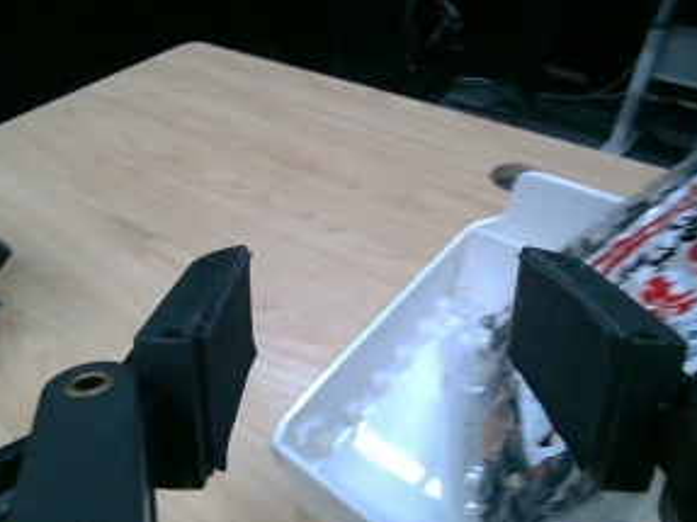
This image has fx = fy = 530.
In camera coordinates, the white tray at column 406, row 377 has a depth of 0.330 m.
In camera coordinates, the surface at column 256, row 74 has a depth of 0.675 m.
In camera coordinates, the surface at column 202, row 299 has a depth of 0.080 m.
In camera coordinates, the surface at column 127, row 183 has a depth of 0.508 m.
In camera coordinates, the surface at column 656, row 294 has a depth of 0.209 m.
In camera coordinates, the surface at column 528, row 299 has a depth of 0.100 m.
